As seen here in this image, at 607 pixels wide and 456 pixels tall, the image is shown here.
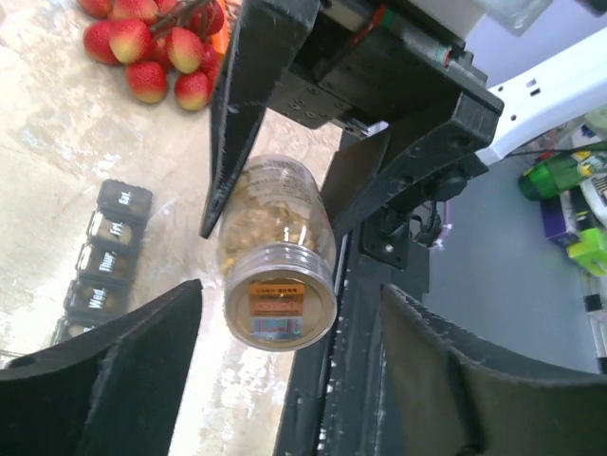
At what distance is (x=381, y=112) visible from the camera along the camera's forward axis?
0.17 metres

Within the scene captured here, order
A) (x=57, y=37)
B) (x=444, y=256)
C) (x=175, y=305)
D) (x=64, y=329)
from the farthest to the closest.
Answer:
1. (x=444, y=256)
2. (x=57, y=37)
3. (x=64, y=329)
4. (x=175, y=305)

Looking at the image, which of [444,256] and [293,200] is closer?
[293,200]

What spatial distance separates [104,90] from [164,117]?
59 millimetres

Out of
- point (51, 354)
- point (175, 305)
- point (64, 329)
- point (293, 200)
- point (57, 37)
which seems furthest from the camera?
point (57, 37)

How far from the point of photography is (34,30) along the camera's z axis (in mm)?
347

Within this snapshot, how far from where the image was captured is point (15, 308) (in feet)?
0.85

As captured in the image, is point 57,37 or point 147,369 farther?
point 57,37

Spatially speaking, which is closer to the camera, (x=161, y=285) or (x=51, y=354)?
(x=51, y=354)

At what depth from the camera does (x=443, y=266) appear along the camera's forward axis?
0.51 metres

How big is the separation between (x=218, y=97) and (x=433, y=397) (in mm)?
156

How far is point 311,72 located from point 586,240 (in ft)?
2.38

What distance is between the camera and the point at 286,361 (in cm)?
34.9

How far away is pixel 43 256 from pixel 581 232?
817 millimetres

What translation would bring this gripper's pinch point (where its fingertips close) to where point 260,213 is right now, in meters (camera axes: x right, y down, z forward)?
(-0.011, -0.031, -0.003)

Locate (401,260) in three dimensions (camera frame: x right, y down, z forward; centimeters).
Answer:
(11.5, 3.7, 46.4)

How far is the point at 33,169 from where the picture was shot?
301 millimetres

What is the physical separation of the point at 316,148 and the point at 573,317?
536 millimetres

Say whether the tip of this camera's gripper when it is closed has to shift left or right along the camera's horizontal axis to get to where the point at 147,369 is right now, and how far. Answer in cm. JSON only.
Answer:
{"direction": "left", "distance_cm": 3.4}

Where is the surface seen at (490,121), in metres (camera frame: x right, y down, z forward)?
(0.067, -0.041, 0.136)

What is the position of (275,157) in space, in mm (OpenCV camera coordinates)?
(-18, -38, 192)

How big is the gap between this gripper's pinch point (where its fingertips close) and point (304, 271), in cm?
2.9

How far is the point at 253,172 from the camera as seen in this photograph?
174mm

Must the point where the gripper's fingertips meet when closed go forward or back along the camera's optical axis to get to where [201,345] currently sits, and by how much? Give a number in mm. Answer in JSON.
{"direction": "forward", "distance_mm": 166}

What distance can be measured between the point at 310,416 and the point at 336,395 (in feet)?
0.10

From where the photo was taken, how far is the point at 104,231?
28.9 cm

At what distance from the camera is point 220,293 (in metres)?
0.34
